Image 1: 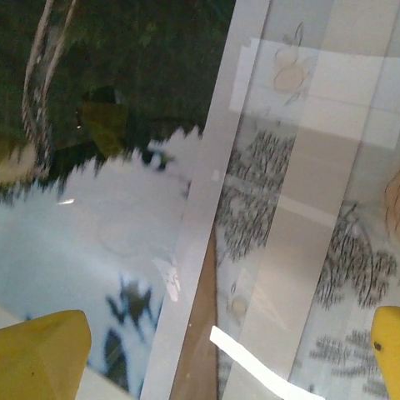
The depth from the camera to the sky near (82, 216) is 18.5 centimeters.
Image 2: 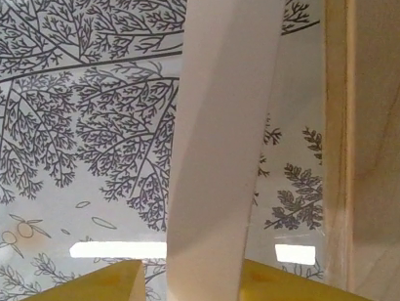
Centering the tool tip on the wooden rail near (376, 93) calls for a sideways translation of 4.5 centimeters to the right.
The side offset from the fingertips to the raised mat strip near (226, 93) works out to 0.8 centimeters to the right.
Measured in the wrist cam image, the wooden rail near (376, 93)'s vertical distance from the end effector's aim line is 4.2 centimeters up.
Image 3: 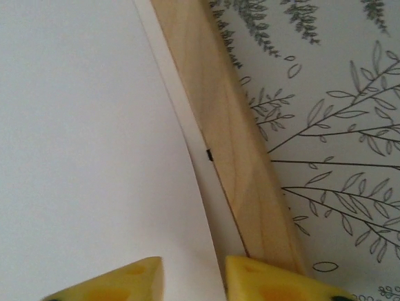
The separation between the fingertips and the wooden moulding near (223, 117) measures 5.3 centimeters.
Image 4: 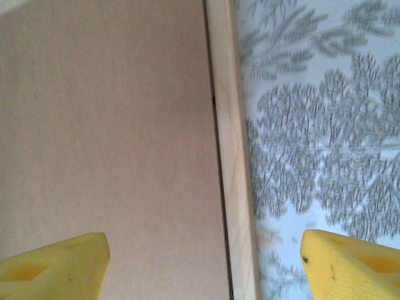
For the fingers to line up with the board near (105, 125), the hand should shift 8.1 centimeters to the left.
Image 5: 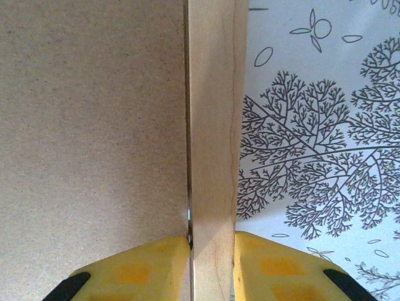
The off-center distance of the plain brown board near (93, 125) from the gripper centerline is 3.6 centimeters to the left.
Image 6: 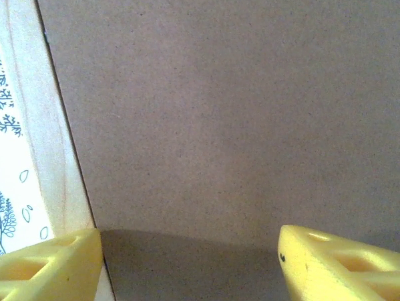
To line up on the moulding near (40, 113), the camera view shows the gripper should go up.
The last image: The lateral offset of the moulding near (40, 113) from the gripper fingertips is 5.9 centimeters to the left.
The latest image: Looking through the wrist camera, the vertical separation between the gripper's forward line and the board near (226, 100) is 4.1 centimeters up.
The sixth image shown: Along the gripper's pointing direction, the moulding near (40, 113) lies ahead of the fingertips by 2.7 centimeters.
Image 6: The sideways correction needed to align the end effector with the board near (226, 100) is 1.5 centimeters to the right.
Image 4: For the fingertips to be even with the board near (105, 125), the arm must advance 12.6 centimeters.
